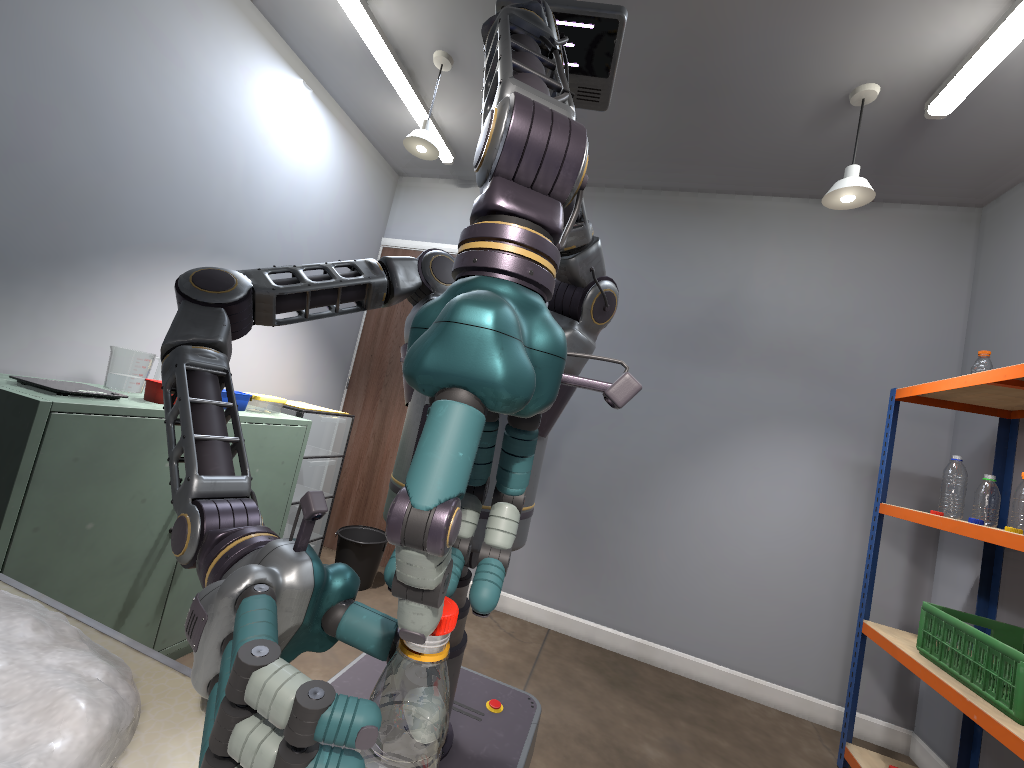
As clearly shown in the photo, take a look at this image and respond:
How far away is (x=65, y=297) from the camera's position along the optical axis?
1379 millimetres

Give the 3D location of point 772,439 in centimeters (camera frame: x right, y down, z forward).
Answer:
(130.0, 27.7, 212.0)

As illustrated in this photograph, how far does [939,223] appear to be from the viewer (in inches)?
81.19

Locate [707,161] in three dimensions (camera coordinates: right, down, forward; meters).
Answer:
(0.975, -1.109, 2.118)

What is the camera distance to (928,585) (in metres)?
1.885

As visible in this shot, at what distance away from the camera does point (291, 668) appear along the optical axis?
0.976 feet

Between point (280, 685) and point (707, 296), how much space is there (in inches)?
96.00

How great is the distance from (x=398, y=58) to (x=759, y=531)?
2.771m

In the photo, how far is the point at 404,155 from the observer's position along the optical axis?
2648mm

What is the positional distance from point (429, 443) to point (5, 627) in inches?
18.31

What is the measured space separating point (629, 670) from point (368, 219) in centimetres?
289.9

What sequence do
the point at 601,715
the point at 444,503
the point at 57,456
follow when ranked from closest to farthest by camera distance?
the point at 444,503, the point at 57,456, the point at 601,715

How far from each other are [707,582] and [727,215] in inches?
75.95

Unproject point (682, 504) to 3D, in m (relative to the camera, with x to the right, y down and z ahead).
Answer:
(0.877, 0.620, 2.184)

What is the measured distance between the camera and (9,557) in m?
0.986

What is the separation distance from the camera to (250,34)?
70.28 inches

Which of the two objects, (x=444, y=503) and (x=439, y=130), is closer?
(x=444, y=503)

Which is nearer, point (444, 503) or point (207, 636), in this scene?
point (444, 503)

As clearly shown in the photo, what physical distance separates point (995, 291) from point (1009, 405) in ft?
1.976

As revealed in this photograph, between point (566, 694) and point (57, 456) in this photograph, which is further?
point (566, 694)

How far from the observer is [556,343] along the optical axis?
1.027 feet

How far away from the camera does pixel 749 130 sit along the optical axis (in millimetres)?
1868

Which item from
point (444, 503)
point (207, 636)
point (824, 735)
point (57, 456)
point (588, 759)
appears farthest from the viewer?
point (824, 735)
